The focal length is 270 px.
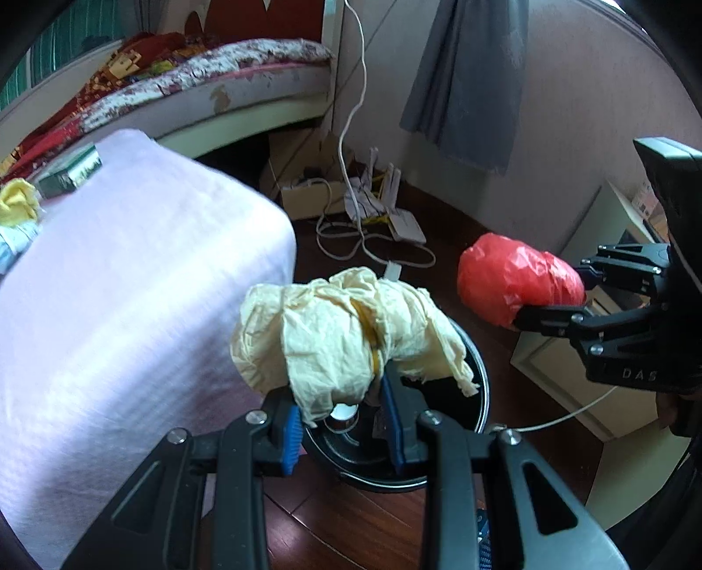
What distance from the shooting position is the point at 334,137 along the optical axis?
0.819m

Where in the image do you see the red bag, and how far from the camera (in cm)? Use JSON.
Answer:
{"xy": [513, 281], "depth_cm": 12.5}

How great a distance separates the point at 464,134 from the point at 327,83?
54.6 cm

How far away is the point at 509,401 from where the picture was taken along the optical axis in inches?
20.12

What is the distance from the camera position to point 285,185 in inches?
33.59

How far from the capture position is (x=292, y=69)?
1.892ft

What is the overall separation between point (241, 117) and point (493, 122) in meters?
0.647

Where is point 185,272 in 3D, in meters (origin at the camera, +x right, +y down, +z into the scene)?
(-0.074, -0.013, 0.111)

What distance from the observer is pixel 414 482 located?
0.706 feet

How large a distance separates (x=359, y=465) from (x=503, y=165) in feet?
2.290

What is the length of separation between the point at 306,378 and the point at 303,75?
2.979 feet

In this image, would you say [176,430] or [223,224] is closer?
[176,430]

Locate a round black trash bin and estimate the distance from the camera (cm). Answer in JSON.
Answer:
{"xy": [478, 399], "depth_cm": 27.7}

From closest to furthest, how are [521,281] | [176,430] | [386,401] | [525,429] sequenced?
[176,430] < [386,401] < [521,281] < [525,429]

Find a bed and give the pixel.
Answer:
(211, 83)

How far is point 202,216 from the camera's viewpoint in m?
0.130

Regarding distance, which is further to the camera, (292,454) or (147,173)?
(147,173)

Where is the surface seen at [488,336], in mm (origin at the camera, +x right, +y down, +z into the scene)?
(375, 97, 615)

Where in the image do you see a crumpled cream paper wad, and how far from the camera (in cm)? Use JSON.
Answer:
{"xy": [347, 333], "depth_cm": 10.0}

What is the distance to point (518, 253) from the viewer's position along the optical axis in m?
0.130

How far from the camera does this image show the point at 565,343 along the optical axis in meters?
0.409
